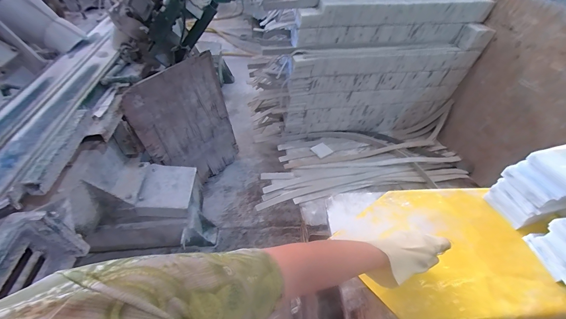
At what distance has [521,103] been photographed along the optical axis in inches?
48.63

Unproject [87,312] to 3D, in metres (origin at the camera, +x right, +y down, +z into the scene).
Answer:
(-0.114, 0.090, 0.152)

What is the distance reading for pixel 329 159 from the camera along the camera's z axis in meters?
1.548

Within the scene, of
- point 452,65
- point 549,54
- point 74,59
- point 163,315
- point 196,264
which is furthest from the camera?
point 452,65

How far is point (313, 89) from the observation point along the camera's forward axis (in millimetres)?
1456

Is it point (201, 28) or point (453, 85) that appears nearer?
point (201, 28)

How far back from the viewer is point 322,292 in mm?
1188

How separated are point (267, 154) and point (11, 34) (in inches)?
57.86

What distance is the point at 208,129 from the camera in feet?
5.219

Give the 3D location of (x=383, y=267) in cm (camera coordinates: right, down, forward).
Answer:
(15.7, 16.8, 40.3)

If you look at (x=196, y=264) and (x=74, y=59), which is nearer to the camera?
(x=196, y=264)

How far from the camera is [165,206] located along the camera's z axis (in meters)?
1.194

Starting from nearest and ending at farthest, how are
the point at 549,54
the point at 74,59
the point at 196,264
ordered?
1. the point at 196,264
2. the point at 549,54
3. the point at 74,59

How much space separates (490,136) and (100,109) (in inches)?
74.81

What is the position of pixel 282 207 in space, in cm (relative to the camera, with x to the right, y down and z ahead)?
(-0.1, 29.7, 160.2)

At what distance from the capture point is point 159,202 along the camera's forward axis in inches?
47.10

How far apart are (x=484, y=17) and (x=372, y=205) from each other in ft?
4.619

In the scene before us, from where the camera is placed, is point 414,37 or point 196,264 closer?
point 196,264

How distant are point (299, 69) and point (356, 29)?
0.360 m

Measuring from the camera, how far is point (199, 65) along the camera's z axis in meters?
1.413

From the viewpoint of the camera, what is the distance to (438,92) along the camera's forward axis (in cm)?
157.5

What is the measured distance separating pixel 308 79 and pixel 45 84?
1230 mm

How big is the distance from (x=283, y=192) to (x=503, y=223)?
0.913m
